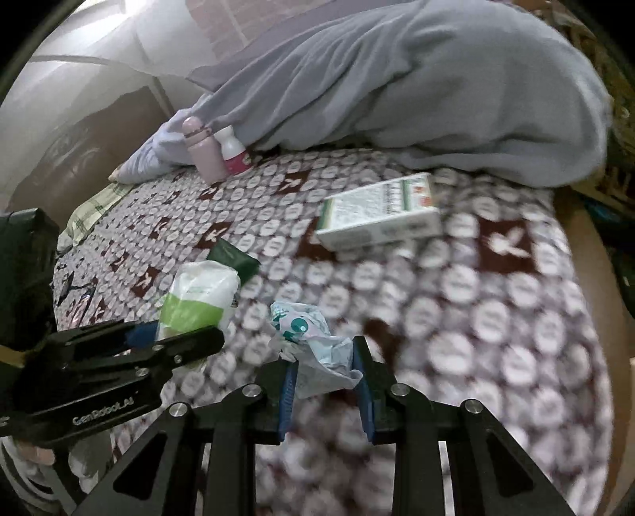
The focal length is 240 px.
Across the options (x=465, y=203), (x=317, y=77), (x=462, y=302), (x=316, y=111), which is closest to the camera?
(x=462, y=302)

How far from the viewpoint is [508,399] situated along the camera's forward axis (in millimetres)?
94

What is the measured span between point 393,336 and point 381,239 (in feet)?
0.27

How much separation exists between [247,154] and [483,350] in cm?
48.1

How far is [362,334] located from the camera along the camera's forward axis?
0.16m

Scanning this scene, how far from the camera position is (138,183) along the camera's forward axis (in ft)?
2.97

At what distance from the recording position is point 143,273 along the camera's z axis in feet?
1.13

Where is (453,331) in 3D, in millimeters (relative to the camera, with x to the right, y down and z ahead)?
(82, 30, 132)

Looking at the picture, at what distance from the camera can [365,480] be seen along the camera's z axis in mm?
92

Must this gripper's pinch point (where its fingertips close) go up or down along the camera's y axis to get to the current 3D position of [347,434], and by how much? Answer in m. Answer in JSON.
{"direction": "down", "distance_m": 0.047}

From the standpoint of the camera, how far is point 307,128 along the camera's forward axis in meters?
0.31

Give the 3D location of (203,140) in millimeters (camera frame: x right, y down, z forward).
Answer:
(-237, -290, 401)

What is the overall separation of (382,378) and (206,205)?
0.43m

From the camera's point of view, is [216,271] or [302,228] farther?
[302,228]

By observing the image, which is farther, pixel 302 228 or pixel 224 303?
pixel 302 228

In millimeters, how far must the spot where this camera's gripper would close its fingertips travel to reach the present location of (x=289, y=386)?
46

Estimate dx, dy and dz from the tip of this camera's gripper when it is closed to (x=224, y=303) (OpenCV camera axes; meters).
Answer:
(-0.061, -0.022, 0.018)

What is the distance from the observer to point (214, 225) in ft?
1.16

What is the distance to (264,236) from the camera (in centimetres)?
28.7

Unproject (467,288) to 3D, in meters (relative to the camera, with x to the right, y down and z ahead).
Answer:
(0.100, 0.005, 0.144)

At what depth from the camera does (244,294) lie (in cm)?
23.5

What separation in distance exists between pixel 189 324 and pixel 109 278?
1.458ft

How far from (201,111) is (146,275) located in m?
0.38

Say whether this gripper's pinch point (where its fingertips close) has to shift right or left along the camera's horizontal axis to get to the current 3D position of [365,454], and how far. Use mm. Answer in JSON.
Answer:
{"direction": "right", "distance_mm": 23}

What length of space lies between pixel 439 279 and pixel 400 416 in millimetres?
116

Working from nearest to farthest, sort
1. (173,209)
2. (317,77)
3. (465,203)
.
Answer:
1. (465,203)
2. (317,77)
3. (173,209)

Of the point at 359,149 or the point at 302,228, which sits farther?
the point at 359,149
